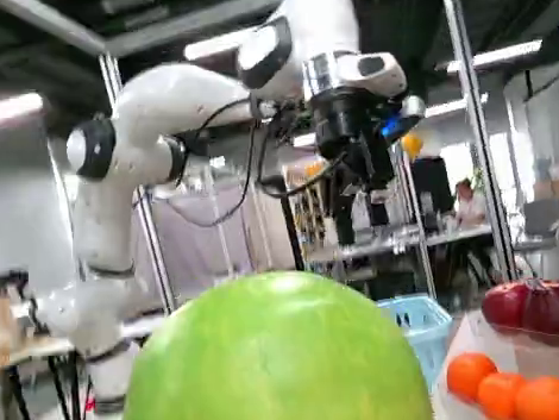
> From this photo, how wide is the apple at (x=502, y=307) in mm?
about 60 mm
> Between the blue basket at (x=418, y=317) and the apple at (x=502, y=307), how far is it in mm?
about 424 mm
